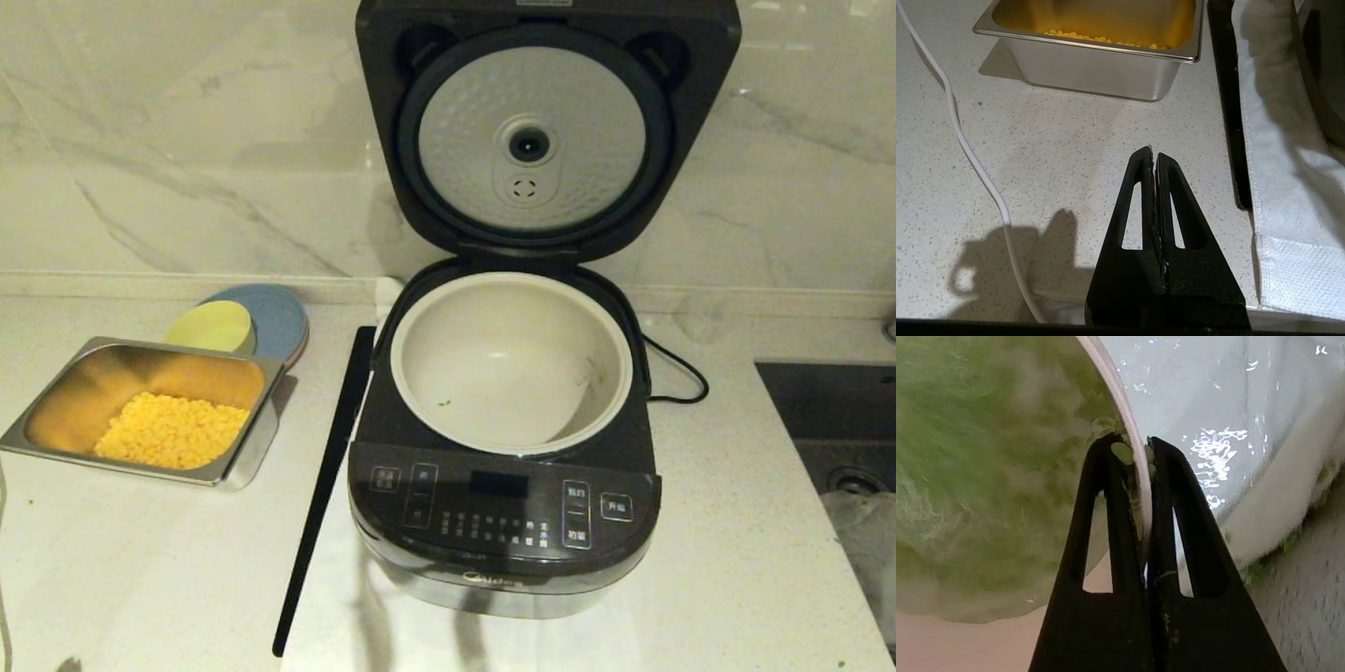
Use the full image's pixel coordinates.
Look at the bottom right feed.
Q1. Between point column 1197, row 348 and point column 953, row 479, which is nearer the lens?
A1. point column 953, row 479

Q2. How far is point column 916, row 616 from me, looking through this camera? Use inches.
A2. about 6.8 inches

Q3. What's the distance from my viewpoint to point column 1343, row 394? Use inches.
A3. about 12.6 inches

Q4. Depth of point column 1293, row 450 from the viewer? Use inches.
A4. about 13.1 inches

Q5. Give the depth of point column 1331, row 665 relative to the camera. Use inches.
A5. about 10.1 inches

